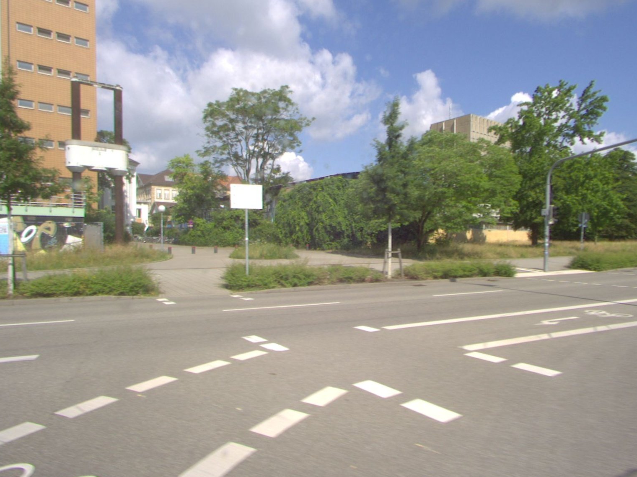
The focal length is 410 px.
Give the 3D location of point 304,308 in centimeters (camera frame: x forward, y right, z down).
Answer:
(987, -34, 161)

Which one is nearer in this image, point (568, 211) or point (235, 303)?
point (235, 303)

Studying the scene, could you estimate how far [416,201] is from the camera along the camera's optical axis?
15.9 m

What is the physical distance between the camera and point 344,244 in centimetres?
3306

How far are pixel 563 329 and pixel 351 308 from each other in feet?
14.4

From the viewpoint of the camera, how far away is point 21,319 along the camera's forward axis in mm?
8585

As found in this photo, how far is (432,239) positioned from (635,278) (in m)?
17.5

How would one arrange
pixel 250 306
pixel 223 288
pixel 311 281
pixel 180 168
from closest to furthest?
1. pixel 250 306
2. pixel 223 288
3. pixel 311 281
4. pixel 180 168

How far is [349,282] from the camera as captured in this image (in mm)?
14818

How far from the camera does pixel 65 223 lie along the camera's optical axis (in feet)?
68.9

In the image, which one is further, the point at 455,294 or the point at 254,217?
the point at 254,217

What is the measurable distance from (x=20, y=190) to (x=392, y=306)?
10.3 metres

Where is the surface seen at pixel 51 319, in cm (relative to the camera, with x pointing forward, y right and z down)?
(857, -545, 159)

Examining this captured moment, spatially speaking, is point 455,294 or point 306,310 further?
point 455,294

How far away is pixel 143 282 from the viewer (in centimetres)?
1222

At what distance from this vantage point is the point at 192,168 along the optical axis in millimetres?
50603

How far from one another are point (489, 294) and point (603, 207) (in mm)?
25911

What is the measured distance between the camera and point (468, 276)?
17326 mm

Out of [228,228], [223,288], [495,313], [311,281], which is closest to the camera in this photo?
[495,313]

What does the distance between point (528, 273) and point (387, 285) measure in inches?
344

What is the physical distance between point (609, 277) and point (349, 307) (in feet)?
47.3

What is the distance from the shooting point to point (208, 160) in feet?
169

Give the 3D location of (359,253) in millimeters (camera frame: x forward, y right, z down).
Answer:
(30109, 3061, 1064)
